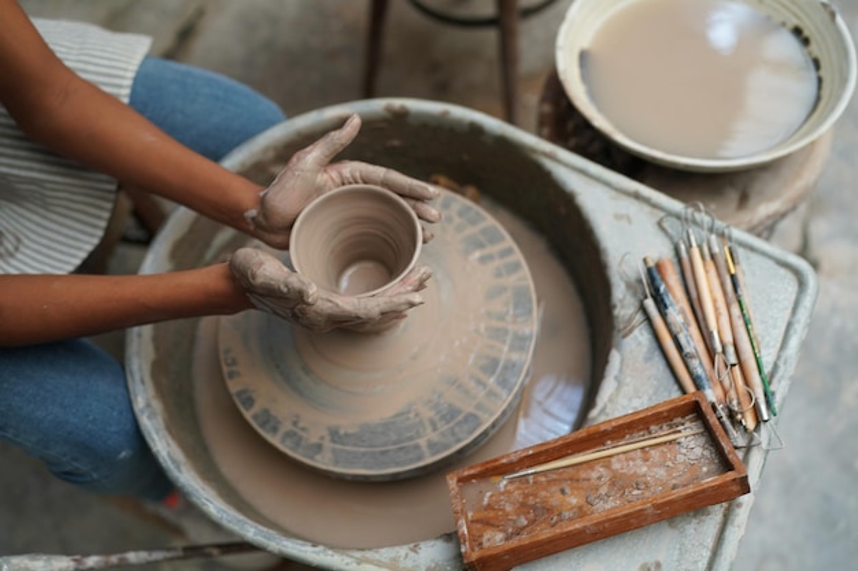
The wooden stick @ (602, 453) is approximately 0.7 cm in width.
Edge to edge, the wooden modeling tool @ (738, 338) spans 1.8 cm.
For the clay pot @ (355, 240), the width is 10.1 cm.
The wooden stick @ (602, 453) and the clay pot @ (355, 240) are 30.1 cm apart.
